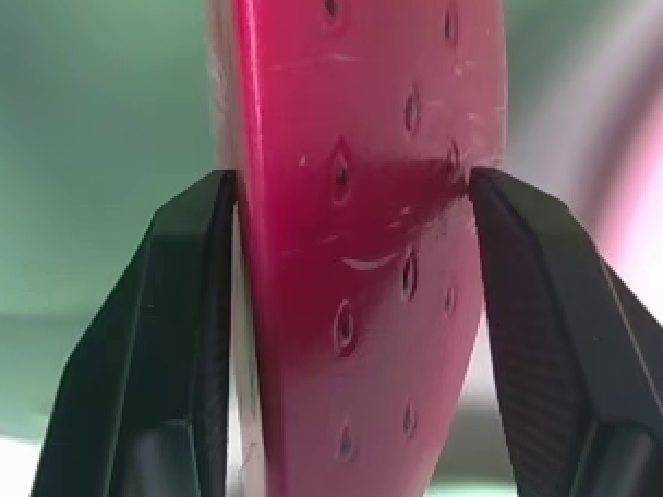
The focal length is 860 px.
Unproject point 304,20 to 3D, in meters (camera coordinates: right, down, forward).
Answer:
(-0.003, -0.026, 0.096)

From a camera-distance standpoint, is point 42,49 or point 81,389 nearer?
point 81,389

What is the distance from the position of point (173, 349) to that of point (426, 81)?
0.054 m

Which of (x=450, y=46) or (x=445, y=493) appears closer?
(x=450, y=46)

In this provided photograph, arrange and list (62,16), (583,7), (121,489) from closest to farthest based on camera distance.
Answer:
(121,489), (62,16), (583,7)

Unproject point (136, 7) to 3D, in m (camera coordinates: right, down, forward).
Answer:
(-0.040, -0.050, 0.172)

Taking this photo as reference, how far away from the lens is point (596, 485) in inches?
3.42

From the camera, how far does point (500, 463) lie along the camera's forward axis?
239 millimetres

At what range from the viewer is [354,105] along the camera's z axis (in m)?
0.106

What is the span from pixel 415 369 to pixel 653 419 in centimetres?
4.8

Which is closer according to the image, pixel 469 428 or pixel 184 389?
pixel 184 389

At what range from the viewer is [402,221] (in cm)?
11.9

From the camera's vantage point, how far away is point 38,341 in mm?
185

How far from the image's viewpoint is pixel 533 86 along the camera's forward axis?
21.8 cm

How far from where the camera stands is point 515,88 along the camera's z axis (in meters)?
0.216

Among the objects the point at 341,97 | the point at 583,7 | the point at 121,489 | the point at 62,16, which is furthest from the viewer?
the point at 583,7

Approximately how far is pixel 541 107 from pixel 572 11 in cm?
2.5

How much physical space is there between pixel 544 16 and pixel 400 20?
0.114 metres

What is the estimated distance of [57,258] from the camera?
181 mm

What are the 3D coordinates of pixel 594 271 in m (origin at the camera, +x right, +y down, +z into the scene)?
(0.030, 0.002, 0.102)

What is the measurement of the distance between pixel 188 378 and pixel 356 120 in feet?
0.130

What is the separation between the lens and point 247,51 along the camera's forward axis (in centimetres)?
9.2

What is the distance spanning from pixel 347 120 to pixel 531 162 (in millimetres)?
128
